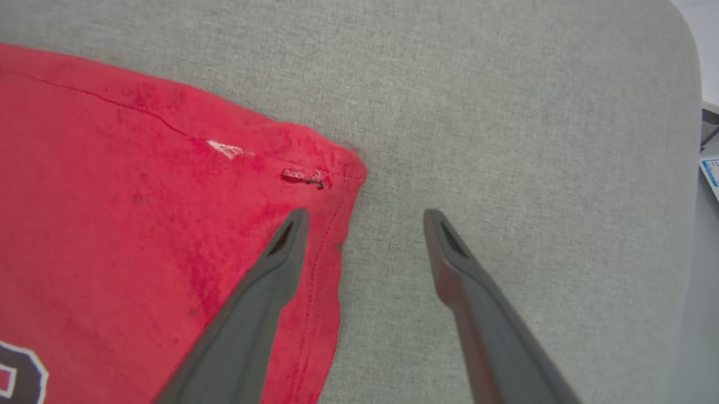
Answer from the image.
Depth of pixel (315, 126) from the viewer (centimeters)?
16.0 centimeters
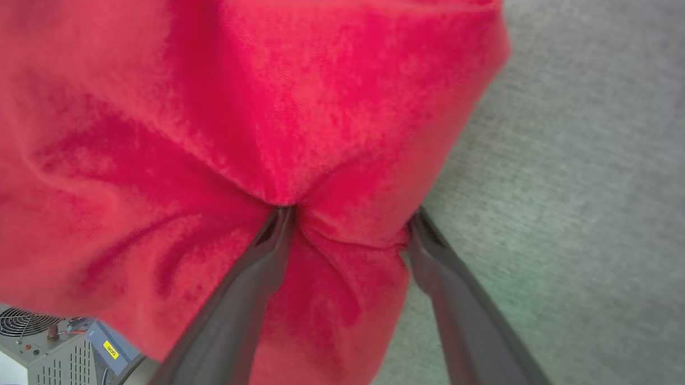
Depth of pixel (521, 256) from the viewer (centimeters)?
8.7 centimeters
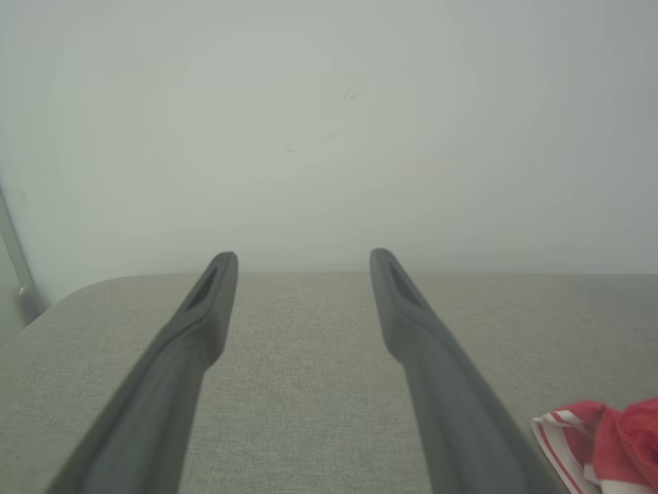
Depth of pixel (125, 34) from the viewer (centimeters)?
51.4 centimeters
